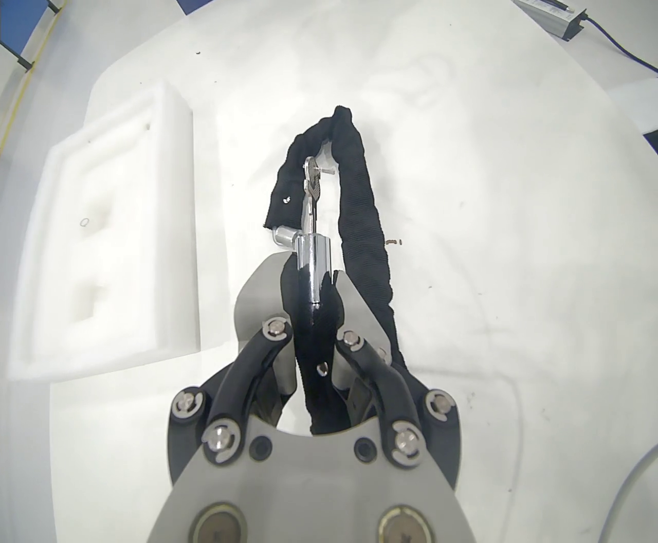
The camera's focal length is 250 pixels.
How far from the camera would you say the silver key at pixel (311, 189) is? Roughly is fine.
14 cm from the camera.

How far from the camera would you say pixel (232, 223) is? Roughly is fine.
24 cm from the camera.

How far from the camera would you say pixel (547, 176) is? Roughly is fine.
17 cm from the camera.

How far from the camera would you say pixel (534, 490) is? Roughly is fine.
12 cm from the camera.

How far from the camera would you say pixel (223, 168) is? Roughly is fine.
26 cm from the camera.

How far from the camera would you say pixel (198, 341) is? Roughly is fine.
21 cm from the camera.

